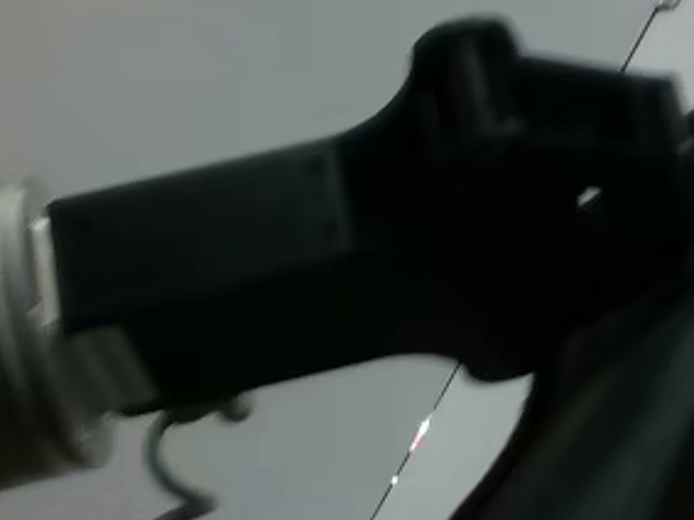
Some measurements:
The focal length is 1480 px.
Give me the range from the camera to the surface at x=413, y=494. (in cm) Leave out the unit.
84.8
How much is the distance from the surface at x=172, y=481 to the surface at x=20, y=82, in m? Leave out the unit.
0.211
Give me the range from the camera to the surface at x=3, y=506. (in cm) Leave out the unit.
73.1
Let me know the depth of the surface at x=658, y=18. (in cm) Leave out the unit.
95.8
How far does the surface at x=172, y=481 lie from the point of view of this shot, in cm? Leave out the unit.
76.5
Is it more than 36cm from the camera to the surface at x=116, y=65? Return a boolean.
true
